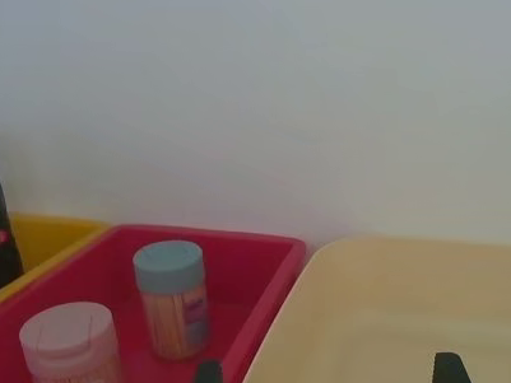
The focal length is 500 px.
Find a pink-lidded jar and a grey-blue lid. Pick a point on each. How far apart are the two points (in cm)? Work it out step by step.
Pink-lidded jar: at (68, 339), depth ~ 26.5 cm
Grey-blue lid: at (170, 267), depth ~ 33.5 cm
Offset across the image ~ 5.2 cm
Depth offset = 33.5 - 26.5 = 7.0 cm
Straight-line distance = sqrt(offset across the image**2 + depth offset**2) = sqrt(5.2**2 + 7.0**2) = 8.7 cm
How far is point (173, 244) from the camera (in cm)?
36.1
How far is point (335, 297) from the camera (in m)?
0.396
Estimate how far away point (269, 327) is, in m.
0.305
